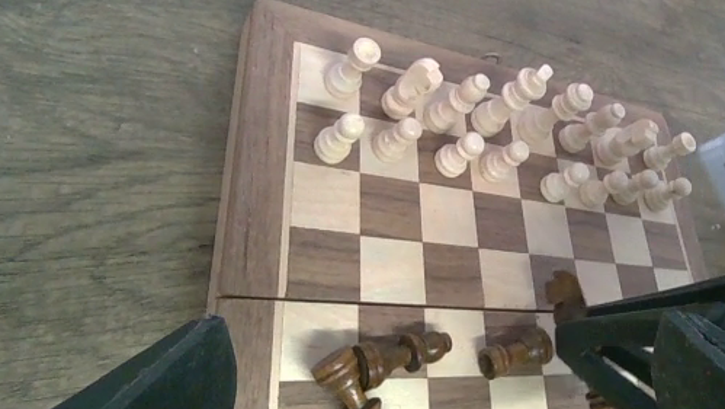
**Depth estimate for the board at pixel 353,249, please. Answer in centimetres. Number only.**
24.2

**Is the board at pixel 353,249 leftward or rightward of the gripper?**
left

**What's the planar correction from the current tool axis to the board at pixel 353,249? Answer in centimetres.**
left by 3.8, down by 7.2

